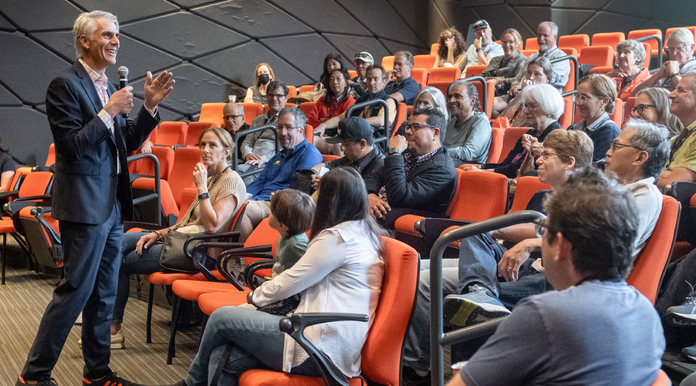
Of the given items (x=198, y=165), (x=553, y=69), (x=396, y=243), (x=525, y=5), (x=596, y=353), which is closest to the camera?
(x=596, y=353)

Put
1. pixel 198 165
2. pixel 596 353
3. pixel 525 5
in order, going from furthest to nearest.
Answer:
pixel 525 5 > pixel 198 165 > pixel 596 353

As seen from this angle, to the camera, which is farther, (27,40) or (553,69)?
(27,40)

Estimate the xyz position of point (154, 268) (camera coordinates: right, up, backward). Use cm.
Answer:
(-95, -37, -283)

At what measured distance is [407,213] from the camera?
9.25 feet

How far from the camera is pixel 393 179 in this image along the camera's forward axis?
2818 millimetres

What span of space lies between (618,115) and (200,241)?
107 inches

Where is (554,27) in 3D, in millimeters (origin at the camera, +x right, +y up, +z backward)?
(1864, 1497, -5211)

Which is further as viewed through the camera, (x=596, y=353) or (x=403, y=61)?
(x=403, y=61)

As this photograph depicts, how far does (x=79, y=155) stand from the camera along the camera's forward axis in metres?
1.96

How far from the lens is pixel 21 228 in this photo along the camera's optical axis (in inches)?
163

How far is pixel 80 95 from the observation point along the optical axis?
1.99 metres

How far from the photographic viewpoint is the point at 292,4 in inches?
298

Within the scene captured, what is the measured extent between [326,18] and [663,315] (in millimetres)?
6551

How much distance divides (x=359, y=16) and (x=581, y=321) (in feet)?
25.2

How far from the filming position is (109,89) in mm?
2191

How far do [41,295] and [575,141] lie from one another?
3.36 m

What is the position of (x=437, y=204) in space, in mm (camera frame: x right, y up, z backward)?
(437, -58, -2824)

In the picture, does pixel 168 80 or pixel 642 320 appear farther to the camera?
pixel 168 80

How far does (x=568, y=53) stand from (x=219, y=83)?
4.06 meters

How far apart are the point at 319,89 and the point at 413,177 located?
3322 mm

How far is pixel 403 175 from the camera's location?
9.30ft

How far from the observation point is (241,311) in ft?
5.55
